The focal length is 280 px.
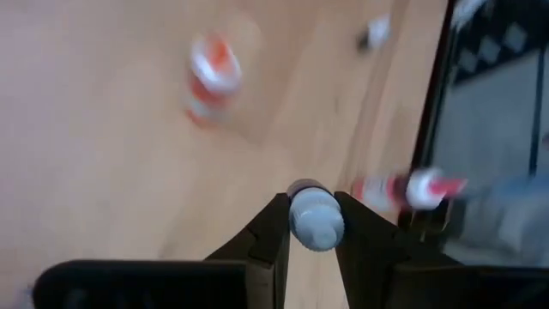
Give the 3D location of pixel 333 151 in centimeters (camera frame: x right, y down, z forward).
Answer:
(6.4, -0.7, 31.9)

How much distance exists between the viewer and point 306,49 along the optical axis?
32.9 cm

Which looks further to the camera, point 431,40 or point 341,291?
point 431,40

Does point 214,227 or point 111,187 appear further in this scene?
point 214,227

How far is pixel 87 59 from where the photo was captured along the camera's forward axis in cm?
24.0

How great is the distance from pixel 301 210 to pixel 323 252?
0.754 ft

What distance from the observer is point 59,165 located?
0.221 metres

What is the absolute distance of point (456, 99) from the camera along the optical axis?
17.00 inches

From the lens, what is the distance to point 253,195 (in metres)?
0.276

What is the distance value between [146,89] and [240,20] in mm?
129

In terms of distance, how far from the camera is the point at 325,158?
0.314 metres

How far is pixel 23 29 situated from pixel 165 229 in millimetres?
202

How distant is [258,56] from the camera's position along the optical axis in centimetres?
30.4

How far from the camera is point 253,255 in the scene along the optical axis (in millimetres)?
60

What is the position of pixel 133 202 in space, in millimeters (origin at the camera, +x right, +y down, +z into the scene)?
(-123, 38, 236)

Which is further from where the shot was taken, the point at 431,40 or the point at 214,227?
the point at 431,40

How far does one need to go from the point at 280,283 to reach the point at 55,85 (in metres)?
0.257
